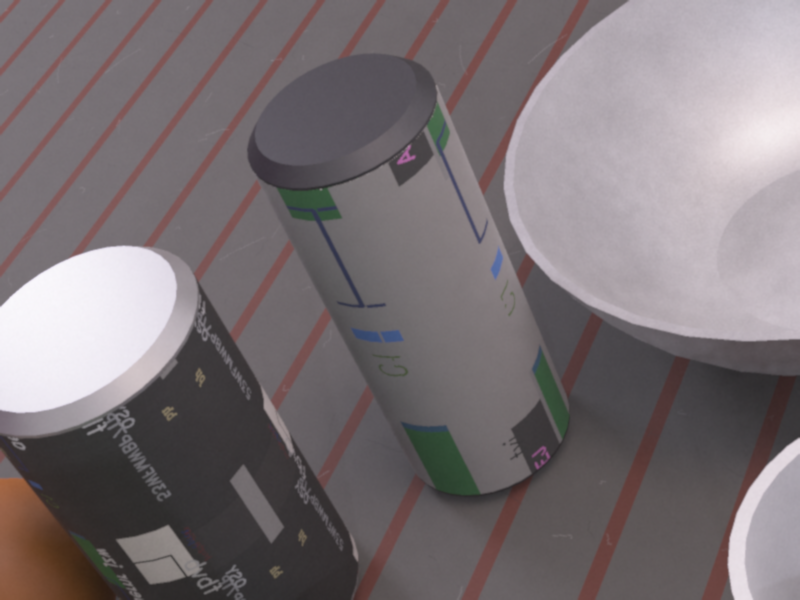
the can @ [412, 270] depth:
408 mm.
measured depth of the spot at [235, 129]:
670 mm.
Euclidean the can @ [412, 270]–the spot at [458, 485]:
87 mm.
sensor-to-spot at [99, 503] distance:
394 mm.
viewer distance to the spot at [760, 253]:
500 mm.
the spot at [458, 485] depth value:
466 mm.
